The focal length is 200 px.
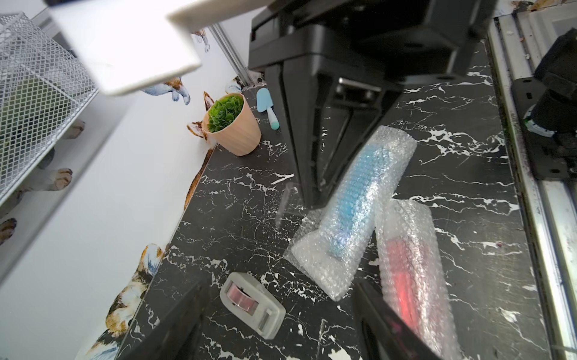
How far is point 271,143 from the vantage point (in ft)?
1.904

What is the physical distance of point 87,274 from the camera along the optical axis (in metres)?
0.447

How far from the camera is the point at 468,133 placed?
37.9cm

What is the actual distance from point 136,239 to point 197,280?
0.206 m

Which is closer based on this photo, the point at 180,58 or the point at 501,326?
the point at 180,58

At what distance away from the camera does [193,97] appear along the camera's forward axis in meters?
0.650

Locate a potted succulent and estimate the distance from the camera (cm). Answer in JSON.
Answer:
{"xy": [230, 124], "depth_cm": 48.7}

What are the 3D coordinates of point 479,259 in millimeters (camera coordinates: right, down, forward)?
(286, 113, 291)

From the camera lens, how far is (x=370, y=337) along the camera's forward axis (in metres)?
0.081

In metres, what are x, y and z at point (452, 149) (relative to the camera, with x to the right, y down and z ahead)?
(0.320, -0.045, 0.377)

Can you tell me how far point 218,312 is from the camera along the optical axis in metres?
0.411

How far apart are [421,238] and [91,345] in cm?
70.5

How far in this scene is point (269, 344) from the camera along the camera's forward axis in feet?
1.138

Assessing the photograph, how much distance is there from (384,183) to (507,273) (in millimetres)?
187

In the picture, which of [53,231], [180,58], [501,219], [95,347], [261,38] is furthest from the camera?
[95,347]

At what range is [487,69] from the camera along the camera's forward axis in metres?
0.424

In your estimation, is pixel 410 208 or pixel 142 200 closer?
pixel 410 208

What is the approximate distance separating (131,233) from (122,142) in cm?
21.7
